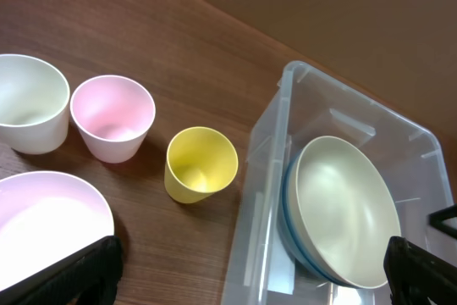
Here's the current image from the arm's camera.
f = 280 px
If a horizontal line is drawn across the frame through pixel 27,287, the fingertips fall above it.
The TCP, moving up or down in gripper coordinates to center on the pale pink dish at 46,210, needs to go 10.1 centimetres down.
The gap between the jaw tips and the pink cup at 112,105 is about 28.8 centimetres.
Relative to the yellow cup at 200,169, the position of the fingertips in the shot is lower.
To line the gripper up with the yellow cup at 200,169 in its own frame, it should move 7.2 centimetres to the left and 10.8 centimetres down.
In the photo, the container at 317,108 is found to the right of the gripper.
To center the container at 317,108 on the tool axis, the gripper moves 8.8 centimetres to the right and 4.3 centimetres down.
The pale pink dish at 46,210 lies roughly 27.7 centimetres from the fingertips.
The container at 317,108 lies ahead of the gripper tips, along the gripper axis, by 30.6 centimetres.
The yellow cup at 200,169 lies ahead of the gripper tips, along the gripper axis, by 24.7 centimetres.
